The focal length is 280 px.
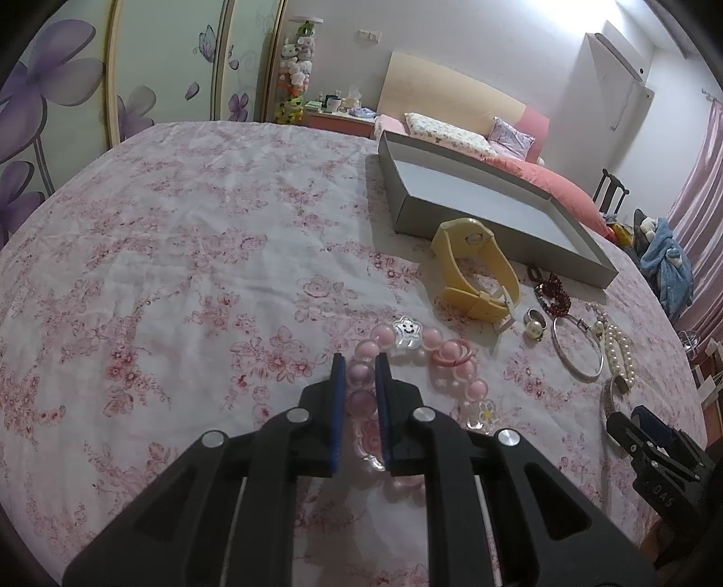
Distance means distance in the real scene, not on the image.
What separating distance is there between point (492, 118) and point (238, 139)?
2253mm

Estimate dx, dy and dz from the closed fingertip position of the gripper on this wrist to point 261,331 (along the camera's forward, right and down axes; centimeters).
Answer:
(0.4, -5.0, -1.6)

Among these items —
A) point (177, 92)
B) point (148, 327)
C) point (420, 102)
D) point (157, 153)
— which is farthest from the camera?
point (420, 102)

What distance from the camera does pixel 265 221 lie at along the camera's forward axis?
194 mm

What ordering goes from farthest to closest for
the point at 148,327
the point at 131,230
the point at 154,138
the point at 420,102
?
the point at 420,102 → the point at 154,138 → the point at 131,230 → the point at 148,327

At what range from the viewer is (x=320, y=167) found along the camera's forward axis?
0.279 metres

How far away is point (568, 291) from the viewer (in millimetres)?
240

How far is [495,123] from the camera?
1737 millimetres

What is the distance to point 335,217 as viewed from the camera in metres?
0.216

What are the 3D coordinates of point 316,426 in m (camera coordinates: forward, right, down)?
(0.072, -0.012, 0.037)

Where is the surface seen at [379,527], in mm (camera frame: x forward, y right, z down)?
(83, 8, 95)

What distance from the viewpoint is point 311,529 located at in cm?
7.8

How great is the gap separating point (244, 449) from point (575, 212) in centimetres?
154.8

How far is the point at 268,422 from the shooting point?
0.224 ft

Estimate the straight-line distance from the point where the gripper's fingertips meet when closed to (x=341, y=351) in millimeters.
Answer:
13

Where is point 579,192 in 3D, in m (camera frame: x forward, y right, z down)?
(1.088, 1.198, -0.558)

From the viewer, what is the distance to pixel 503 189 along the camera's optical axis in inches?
14.88

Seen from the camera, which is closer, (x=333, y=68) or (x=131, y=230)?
(x=131, y=230)

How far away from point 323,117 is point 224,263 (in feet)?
6.166

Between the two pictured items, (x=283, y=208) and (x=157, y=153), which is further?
(x=157, y=153)

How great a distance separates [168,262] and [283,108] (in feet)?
6.731

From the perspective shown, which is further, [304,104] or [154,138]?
[304,104]

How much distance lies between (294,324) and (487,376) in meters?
0.114

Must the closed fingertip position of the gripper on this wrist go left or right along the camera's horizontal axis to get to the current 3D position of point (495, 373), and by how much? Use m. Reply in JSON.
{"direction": "right", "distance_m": 0.081}

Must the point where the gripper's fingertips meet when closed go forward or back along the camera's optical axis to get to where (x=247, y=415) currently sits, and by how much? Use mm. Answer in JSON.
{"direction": "back", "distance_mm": 26}

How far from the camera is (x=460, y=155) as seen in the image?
1.175 ft

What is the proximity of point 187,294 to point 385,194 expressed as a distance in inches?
8.07
